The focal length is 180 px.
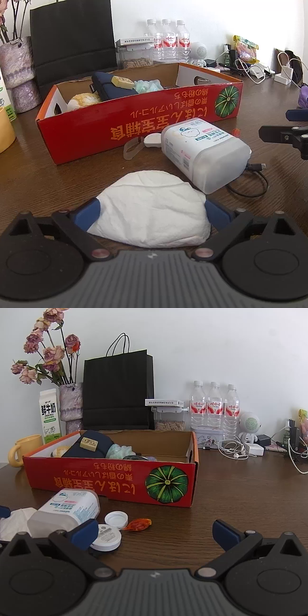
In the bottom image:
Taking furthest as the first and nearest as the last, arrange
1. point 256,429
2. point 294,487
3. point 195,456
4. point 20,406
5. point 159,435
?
point 20,406 > point 256,429 > point 159,435 > point 294,487 > point 195,456

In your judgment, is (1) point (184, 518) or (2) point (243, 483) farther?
(2) point (243, 483)

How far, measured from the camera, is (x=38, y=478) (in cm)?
28.9

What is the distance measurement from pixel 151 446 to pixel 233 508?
277 millimetres

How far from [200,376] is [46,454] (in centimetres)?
57.5

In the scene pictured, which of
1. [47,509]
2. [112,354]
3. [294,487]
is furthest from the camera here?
[112,354]

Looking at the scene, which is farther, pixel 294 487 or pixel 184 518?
pixel 294 487

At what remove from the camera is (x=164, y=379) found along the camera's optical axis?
630mm

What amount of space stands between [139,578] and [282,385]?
80.4 centimetres

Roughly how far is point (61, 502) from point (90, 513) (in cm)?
4.0

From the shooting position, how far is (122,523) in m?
0.21

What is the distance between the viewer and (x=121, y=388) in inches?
22.17

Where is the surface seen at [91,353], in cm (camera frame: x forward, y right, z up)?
(63.2, -27.0, 48.0)

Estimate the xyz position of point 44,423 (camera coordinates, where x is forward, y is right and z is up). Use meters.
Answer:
(0.584, -0.427, 0.161)

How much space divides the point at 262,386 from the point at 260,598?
0.74 metres

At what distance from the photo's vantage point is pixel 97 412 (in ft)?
2.00

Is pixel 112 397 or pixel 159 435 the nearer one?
pixel 159 435

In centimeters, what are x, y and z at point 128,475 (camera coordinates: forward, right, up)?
(24.8, -3.6, -1.9)

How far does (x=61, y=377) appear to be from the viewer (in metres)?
0.57

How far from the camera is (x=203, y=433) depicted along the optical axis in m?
0.54

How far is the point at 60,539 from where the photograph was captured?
0.07m

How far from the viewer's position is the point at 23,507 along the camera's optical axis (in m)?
0.24

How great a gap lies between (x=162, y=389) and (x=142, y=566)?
0.63 meters
